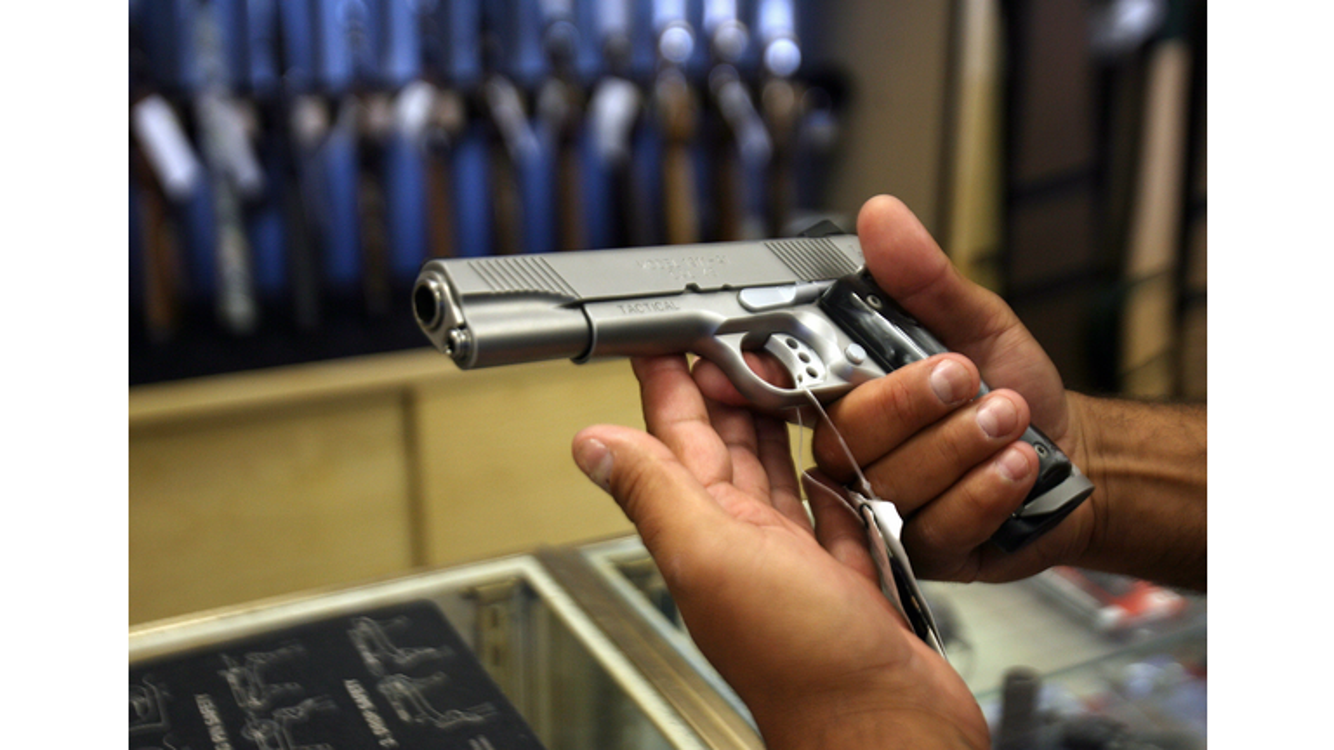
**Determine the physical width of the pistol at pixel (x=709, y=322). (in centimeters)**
The pistol at pixel (x=709, y=322) is approximately 3.5 centimetres in width.

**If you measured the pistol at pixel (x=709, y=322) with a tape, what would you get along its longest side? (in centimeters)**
The longest measurement of the pistol at pixel (x=709, y=322) is around 21.5 centimetres.

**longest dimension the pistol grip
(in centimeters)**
In real life, the pistol grip is about 10.3 centimetres long.

